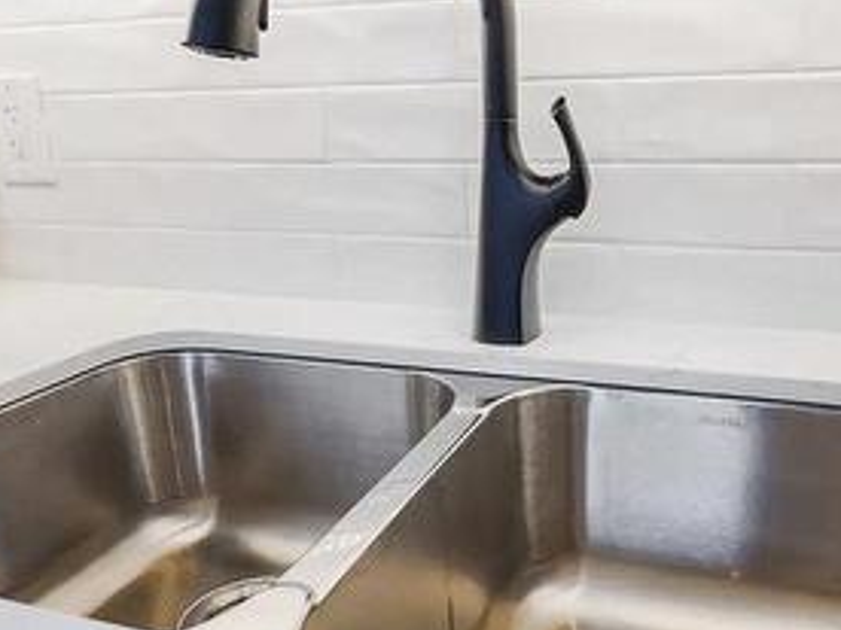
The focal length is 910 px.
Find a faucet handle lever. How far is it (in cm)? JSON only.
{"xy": [577, 165], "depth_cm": 64.6}
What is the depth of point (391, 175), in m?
0.806
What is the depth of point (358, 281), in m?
0.851
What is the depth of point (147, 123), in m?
0.883
